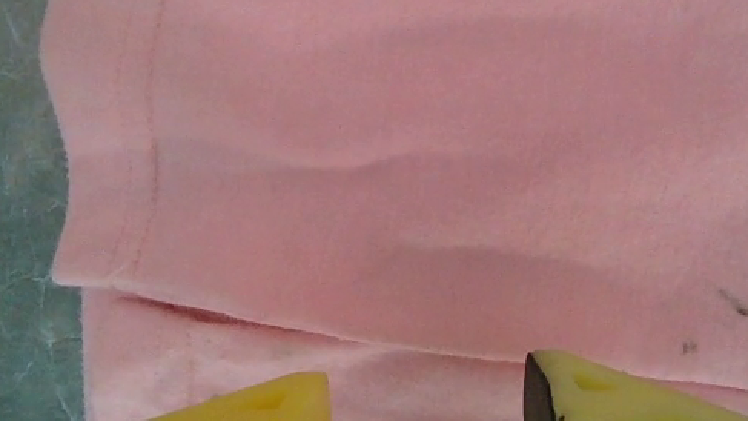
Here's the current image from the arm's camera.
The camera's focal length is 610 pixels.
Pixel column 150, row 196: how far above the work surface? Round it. Its height is 0in.
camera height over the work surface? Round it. It's 5in up.
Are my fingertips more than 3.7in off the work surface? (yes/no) No.
